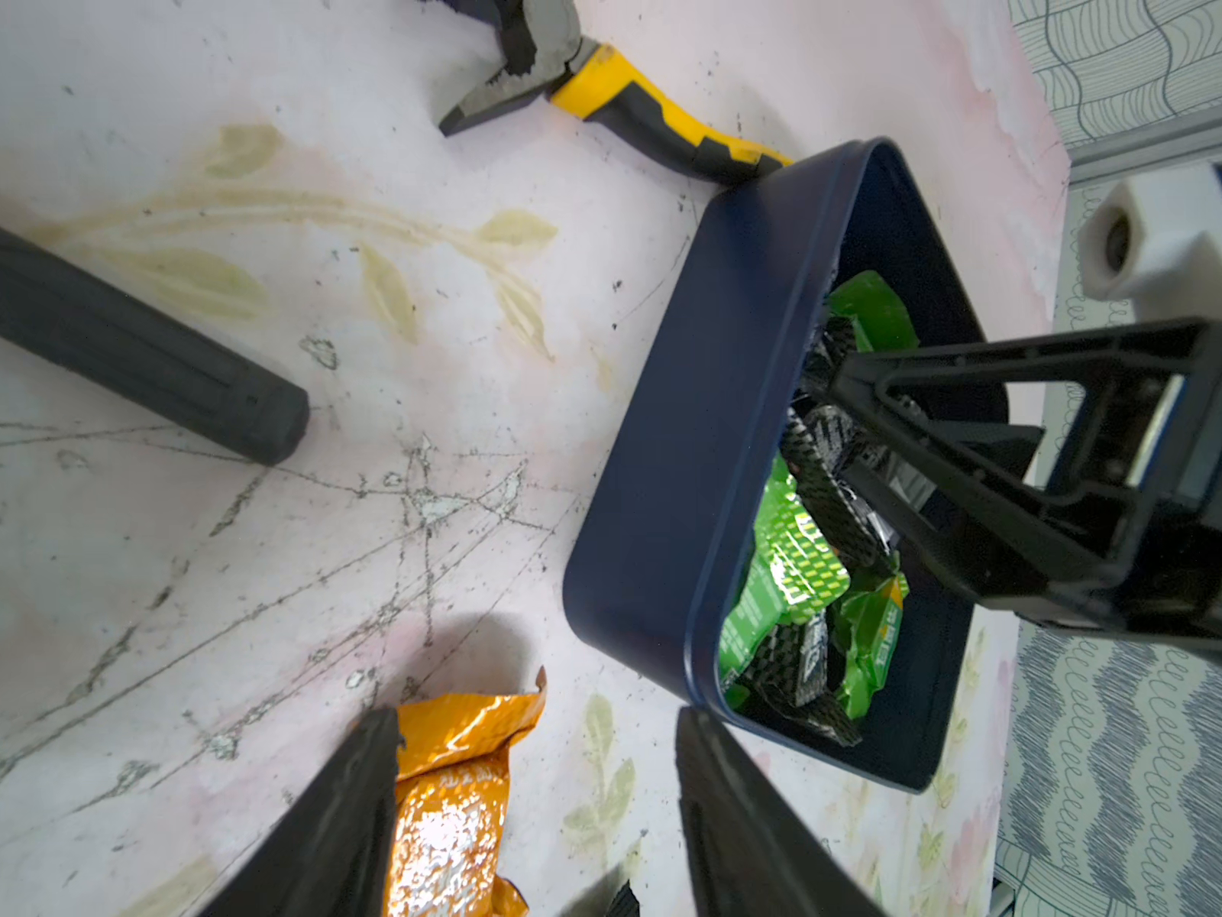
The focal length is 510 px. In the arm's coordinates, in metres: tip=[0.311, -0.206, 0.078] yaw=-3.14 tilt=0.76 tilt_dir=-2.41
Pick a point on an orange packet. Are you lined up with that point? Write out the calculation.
Orange packet: pixel (459, 730)
Going straight down, the gripper lands at: (412, 637)
Gap right in the picture ≈ 0.005 m
Gap up in the picture ≈ -0.019 m
Picture right, in the arm's axes = (cos(yaw), sin(yaw)) = (cos(-3.14), sin(-3.14)) = (-1.000, -0.002)
Picture up, in the arm's axes = (-sin(yaw), cos(yaw)) = (0.002, -1.000)
Move = gap right × picture right + gap up × picture up = 0.005 × (-1.000, -0.002) + (-0.019) × (0.002, -1.000) = (-0.005, 0.019) m
Goal = tip + move = (0.311, -0.206) + (-0.005, 0.019) = (0.306, -0.187) m
Distance to move = √((-0.005)² + 0.019²) = 0.01965 m
Lined up (within 0.02 m)? 0.01965 < 0.02, so yes
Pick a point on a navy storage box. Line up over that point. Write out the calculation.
Navy storage box: pixel (835, 218)
Going straight down, the gripper lands at: (412, 637)
Gap right in the picture ≈ 0.110 m
Gap up in the picture ≈ 0.115 m
Picture right, in the arm's axes = (cos(yaw), sin(yaw)) = (cos(-3.14), sin(-3.14)) = (-1.000, -0.002)
Picture up, in the arm's axes = (-sin(yaw), cos(yaw)) = (0.002, -1.000)
Move = gap right × picture right + gap up × picture up = 0.110 × (-1.000, -0.002) + 0.115 × (0.002, -1.000) = (-0.110, -0.115) m
Goal = tip + move = (0.311, -0.206) + (-0.110, -0.115) = (0.201, -0.321) m
Distance to move = √((-0.110)² + (-0.115)²) = 0.159 m
Lined up already (within 0.02 m)? 0.159 ≥ 0.02, so no
